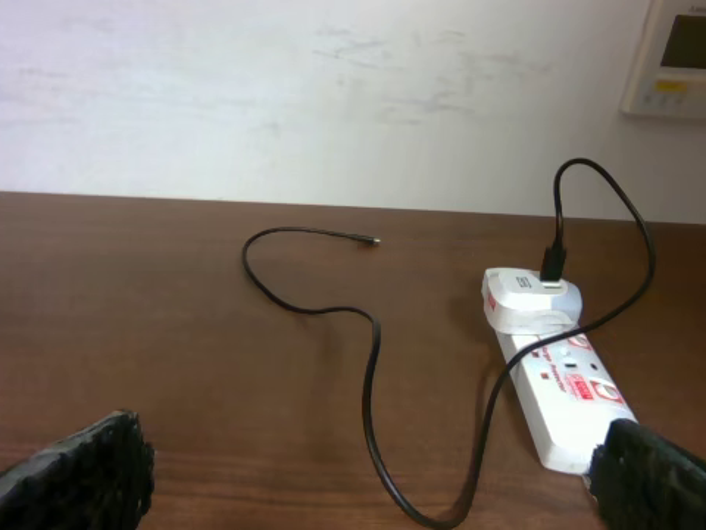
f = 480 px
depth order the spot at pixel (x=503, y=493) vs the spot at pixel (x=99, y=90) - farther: the spot at pixel (x=99, y=90)
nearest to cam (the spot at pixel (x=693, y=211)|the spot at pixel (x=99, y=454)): the spot at pixel (x=99, y=454)
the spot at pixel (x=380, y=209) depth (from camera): 624 mm
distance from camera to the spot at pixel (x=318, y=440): 302 mm
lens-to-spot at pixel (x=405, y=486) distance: 276 mm
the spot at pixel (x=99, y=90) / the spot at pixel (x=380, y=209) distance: 358 mm
